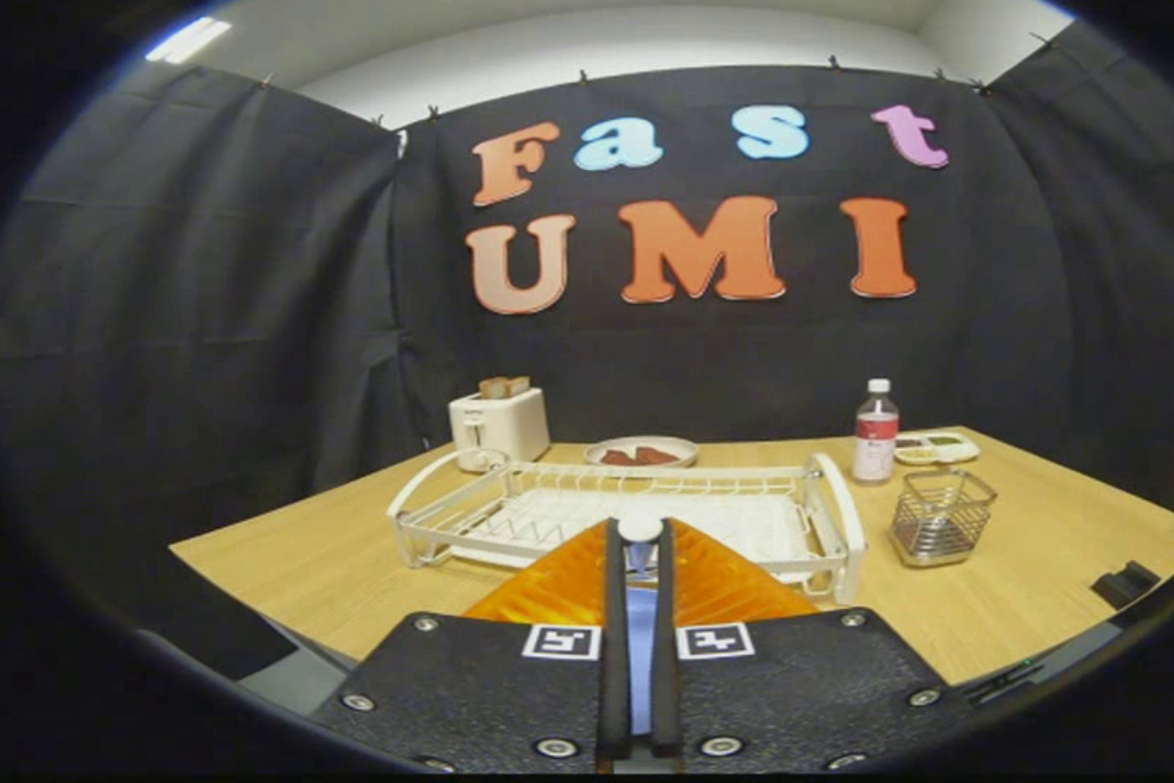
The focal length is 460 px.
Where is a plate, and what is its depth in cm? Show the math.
Pixel: (666, 443)
Opposite edges: (585, 452), (697, 452)
Span in the image = 697 - 585 = 112 px
Physical span ≈ 20.4 cm
Depth = focal length * physical span / span in the image = 460 * 20.4 / 112 = 83.8 cm
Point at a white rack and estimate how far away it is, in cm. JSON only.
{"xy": [777, 510], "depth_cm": 51.0}
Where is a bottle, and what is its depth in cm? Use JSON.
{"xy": [876, 420], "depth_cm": 53.3}
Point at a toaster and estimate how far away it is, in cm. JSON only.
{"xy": [499, 433], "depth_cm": 70.9}
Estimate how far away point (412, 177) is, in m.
1.076
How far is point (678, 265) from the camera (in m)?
0.918
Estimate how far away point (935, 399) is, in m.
0.801
